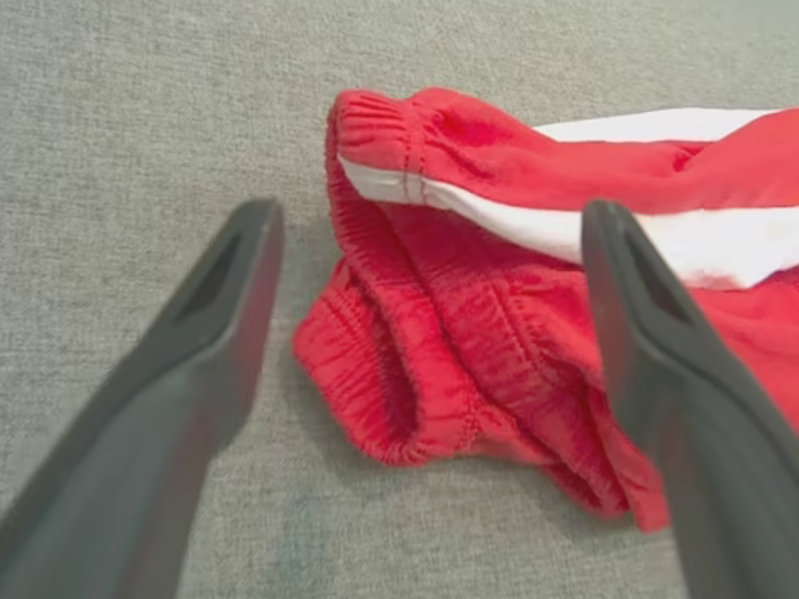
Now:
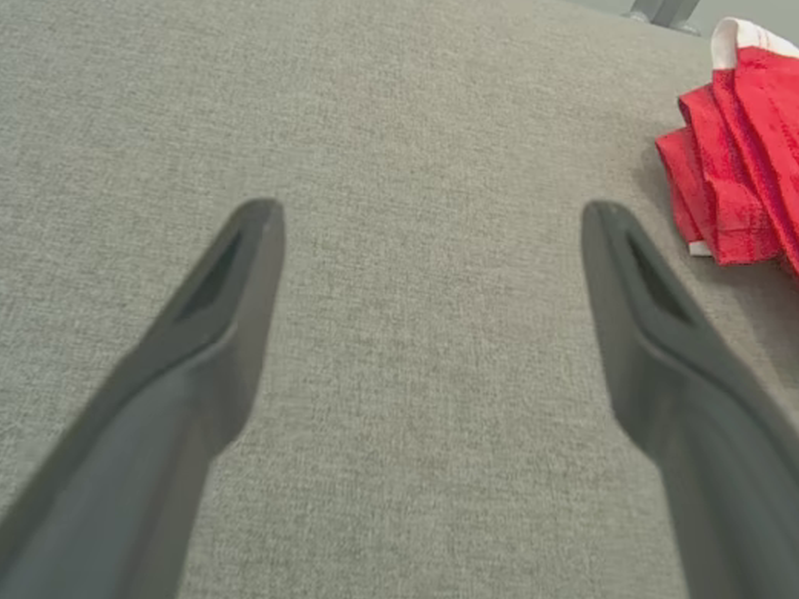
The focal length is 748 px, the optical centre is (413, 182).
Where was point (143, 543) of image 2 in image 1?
on the gripper
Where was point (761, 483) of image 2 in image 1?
on the gripper
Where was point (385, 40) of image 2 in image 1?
out of view
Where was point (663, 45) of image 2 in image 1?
out of view
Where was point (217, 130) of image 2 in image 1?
out of view
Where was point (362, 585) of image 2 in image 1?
out of view
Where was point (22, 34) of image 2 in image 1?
out of view
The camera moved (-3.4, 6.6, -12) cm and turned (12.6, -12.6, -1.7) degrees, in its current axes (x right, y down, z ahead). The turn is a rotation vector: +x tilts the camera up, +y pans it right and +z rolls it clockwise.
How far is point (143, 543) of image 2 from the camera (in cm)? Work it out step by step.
Match in image 1: it moves with the camera, so can't triangulate
Depth ≈ 6.4 cm
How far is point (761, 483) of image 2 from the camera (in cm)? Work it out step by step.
Match in image 1: it moves with the camera, so can't triangulate
Depth ≈ 6.7 cm
